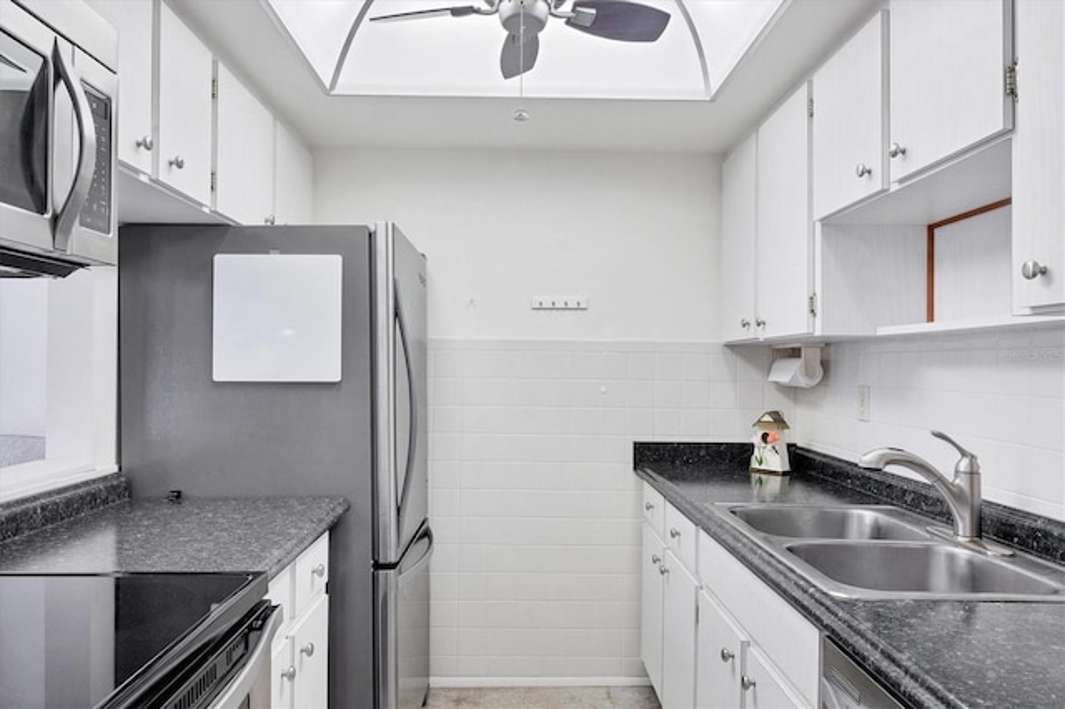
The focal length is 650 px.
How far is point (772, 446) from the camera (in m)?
2.62
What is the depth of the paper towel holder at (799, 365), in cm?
257.2
